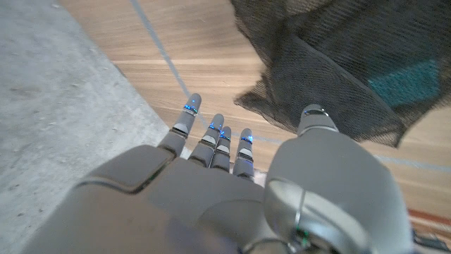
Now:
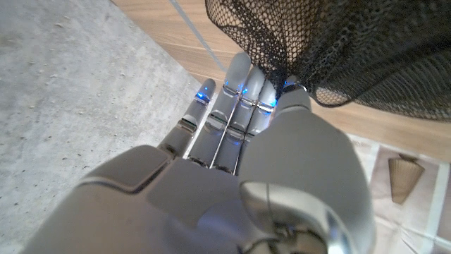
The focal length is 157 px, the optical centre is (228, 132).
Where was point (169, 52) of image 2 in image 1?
[160, 114]
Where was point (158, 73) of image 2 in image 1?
[147, 131]
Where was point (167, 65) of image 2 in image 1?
[156, 125]
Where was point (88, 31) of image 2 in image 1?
[97, 92]
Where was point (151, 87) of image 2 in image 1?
[137, 143]
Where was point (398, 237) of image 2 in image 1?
out of view
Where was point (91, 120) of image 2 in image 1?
[70, 170]
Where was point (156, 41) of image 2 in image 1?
[150, 105]
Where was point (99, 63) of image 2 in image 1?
[97, 117]
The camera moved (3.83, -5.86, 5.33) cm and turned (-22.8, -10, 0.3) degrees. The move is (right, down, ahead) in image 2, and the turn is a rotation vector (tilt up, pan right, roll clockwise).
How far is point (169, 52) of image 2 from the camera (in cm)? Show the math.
In image 1: (160, 114)
Lens distortion: small, but non-square pixels can throw off triangulation
Depth by eye ≈ 56.2 cm
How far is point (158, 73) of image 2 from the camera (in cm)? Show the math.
In image 1: (147, 131)
Lens distortion: small, but non-square pixels can throw off triangulation
Depth by eye ≈ 57.0 cm
